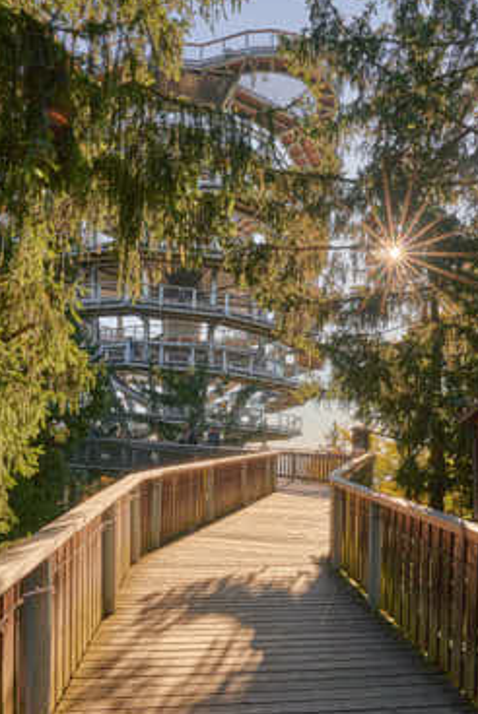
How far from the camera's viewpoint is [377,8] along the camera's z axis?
9851mm

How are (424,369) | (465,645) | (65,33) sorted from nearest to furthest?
(465,645) < (65,33) < (424,369)

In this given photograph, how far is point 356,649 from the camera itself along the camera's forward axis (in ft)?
15.3

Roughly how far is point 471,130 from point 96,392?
32.3 feet

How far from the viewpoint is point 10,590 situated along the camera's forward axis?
9.04 feet

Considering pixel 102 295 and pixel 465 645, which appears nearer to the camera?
pixel 465 645

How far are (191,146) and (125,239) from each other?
832 millimetres

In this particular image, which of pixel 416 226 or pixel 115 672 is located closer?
pixel 115 672

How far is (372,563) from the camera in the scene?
5.75m

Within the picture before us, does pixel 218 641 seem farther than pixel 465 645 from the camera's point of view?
Yes

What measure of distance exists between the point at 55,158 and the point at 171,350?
26.3 m

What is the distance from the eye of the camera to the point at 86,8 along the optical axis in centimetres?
490

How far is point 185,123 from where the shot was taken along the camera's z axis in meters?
4.78

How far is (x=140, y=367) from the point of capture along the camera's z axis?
29424 millimetres

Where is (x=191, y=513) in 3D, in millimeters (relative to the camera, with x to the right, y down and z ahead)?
(-848, 2848, 10523)

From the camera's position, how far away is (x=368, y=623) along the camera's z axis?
5.33 metres

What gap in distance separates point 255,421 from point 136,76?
2560cm

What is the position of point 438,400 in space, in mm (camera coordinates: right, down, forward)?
(2796, 655, 8341)

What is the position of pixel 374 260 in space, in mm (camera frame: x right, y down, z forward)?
(2089, -1410, 9493)

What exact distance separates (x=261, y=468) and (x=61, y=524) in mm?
12444

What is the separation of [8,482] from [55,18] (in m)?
3.86

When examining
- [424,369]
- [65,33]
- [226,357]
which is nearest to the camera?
[65,33]

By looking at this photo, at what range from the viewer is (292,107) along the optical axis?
8347 mm
